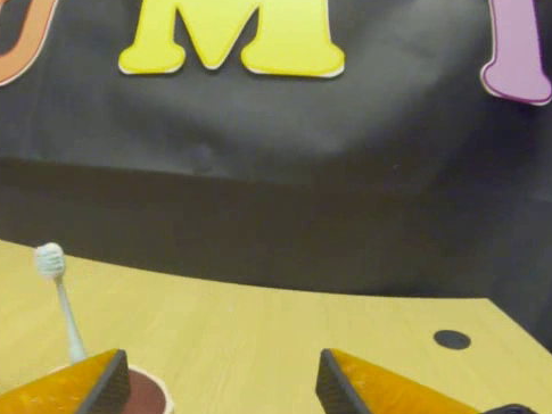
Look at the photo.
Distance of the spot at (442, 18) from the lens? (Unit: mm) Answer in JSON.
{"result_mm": 455}
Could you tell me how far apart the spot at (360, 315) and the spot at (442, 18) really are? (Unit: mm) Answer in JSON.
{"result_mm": 521}
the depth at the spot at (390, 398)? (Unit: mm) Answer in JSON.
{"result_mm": 102}
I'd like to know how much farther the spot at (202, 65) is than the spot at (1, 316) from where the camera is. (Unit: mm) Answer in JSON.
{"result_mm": 185}
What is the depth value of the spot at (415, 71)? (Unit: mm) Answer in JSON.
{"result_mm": 475}
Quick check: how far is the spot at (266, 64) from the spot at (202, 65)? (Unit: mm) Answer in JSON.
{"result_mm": 101}
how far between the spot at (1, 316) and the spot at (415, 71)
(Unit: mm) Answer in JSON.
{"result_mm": 673}
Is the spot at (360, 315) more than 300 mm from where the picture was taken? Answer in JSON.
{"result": true}
